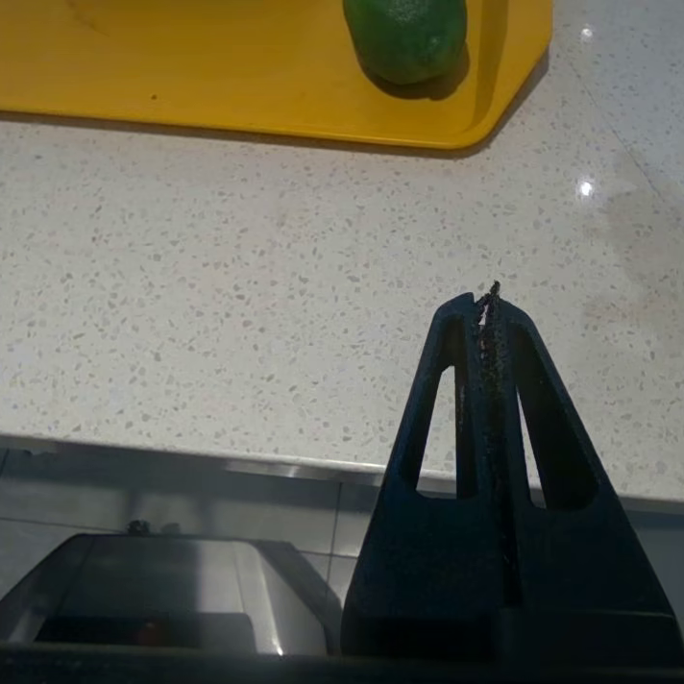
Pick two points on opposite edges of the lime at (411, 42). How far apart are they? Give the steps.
Physical size ≈ 5.8 cm
Endpoints: (353, 42), (464, 42)
Size in the image = 464 − 353 = 111 px
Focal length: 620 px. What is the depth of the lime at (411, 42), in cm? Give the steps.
Distance = focal length × physical size / size in the image = 620 × 5.8 / 111 = 32.4 cm
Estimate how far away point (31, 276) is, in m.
0.305
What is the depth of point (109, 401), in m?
0.283
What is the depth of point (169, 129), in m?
0.341
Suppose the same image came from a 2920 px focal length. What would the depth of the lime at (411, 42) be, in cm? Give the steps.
Distance = focal length × physical size / size in the image = 2920 × 5.8 / 111 = 152.6 cm
